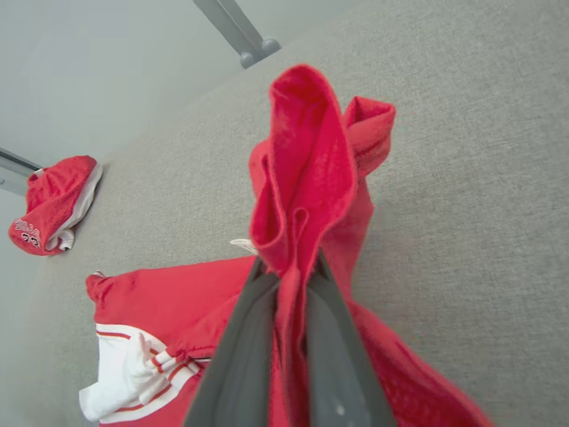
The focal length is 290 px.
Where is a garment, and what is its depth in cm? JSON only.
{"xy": [61, 184], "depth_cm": 50.7}
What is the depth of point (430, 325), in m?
0.173
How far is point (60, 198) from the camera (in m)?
0.487
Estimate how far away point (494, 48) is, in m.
0.214
